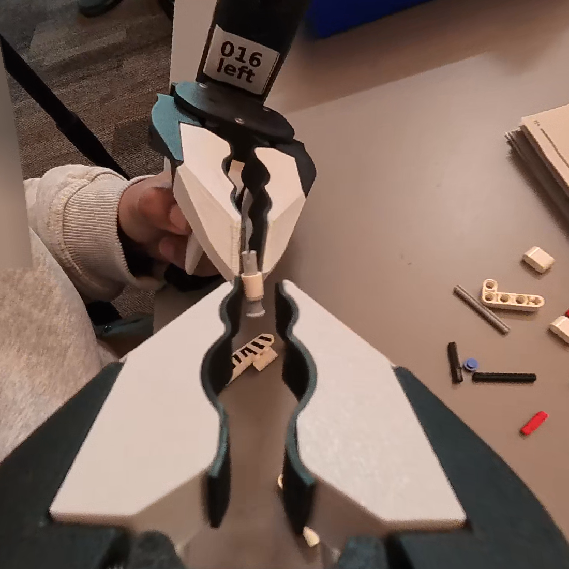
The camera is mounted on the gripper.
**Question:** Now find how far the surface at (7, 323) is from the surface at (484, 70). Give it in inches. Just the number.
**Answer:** 15.1

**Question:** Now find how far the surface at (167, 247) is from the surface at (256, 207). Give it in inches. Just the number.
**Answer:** 4.1

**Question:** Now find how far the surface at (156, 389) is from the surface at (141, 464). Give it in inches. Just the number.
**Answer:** 0.7

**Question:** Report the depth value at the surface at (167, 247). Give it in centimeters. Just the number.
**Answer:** 27.4

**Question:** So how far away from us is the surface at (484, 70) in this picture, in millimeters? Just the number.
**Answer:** 336

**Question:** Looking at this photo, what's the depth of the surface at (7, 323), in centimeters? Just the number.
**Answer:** 25.7

